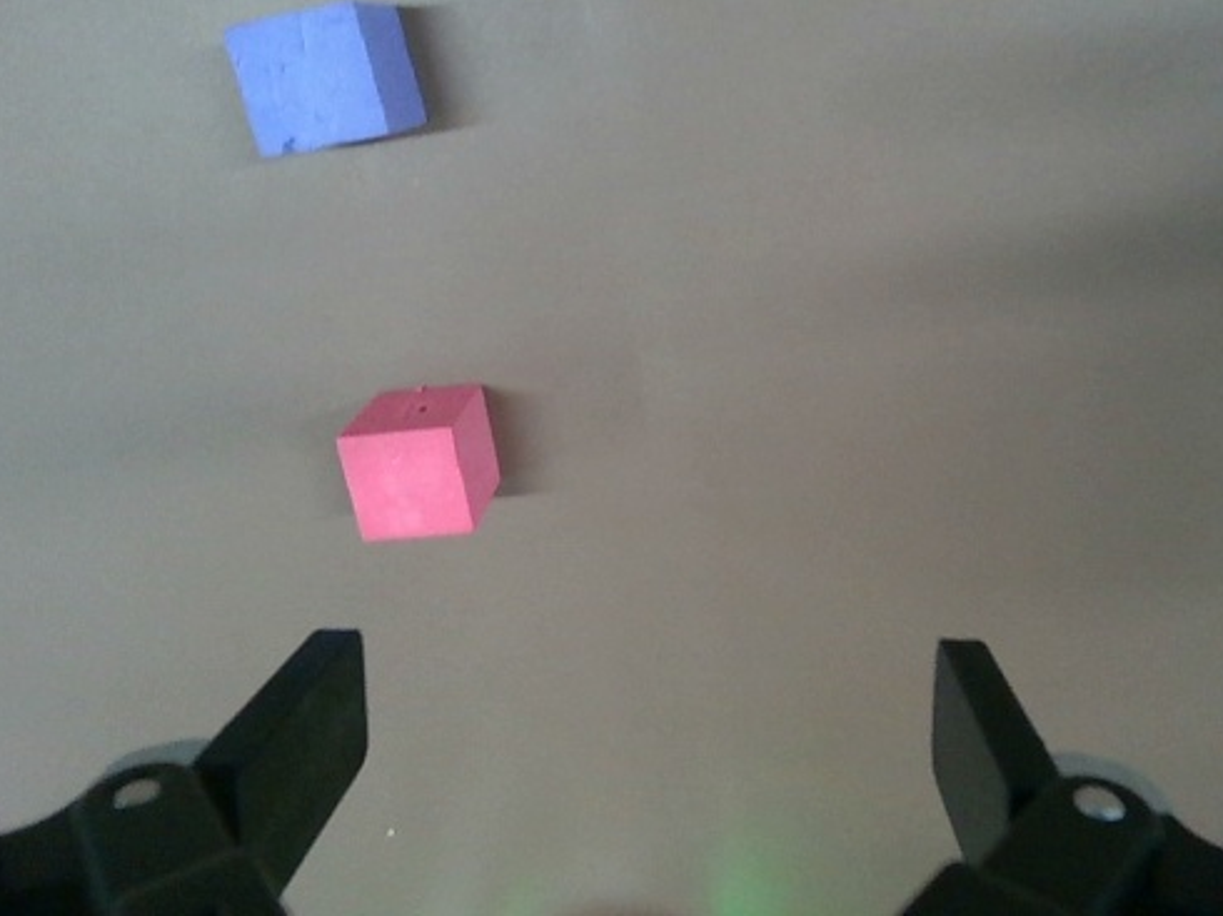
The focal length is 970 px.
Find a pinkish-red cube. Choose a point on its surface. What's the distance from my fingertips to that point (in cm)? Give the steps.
Where the fingertips would meet: at (651, 693), depth ≈ 16.4 cm
Pinkish-red cube: at (420, 460), depth ≈ 48.5 cm
Forward = object depth - fingertip depth = 48.5 - 16.4 = 32.1 cm
Right of the fingertips ≈ -13.6 cm
Down from the fingertips ≈ 0.4 cm
Total distance = √(forward² + right² + down²) = √(32.1² + (-13.6)² + 0.4²) = 34.9 cm
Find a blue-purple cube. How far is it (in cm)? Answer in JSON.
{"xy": [323, 76], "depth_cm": 42.9}
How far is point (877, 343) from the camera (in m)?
0.522
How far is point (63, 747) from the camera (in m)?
0.620
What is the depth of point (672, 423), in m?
0.539
